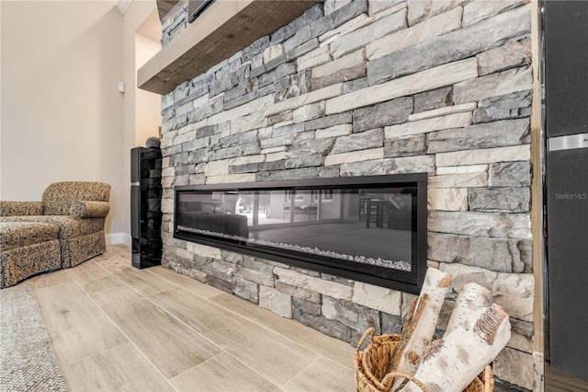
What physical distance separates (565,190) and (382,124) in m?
0.66

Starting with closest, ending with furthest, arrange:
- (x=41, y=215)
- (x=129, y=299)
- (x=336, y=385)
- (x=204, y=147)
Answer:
(x=336, y=385), (x=129, y=299), (x=204, y=147), (x=41, y=215)

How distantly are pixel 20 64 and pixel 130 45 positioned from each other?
1.14 meters

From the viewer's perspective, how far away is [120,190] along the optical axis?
3803 mm

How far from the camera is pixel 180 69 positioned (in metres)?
2.10

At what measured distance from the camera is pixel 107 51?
365cm

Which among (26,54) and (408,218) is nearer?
(408,218)

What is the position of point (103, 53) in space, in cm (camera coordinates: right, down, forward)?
(-245, -182, 362)

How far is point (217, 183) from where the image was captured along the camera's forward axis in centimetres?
200

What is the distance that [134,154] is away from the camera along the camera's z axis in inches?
102

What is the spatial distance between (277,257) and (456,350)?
3.22 feet

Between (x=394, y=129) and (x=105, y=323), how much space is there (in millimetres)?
1704

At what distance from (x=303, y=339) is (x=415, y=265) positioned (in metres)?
0.64

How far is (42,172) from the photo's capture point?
322cm

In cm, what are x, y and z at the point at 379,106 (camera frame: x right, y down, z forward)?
(37, -38, 120)

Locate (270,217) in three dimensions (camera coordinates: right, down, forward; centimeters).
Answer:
(-14, 13, 165)

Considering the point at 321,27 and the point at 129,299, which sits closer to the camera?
the point at 321,27

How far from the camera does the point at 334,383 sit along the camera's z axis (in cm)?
103

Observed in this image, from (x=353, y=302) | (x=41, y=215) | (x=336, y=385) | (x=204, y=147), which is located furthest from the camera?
(x=41, y=215)

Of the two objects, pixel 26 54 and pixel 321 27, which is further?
pixel 26 54

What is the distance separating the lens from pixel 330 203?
1.37m

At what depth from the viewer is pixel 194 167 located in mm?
2268

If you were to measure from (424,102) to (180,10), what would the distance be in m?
2.26
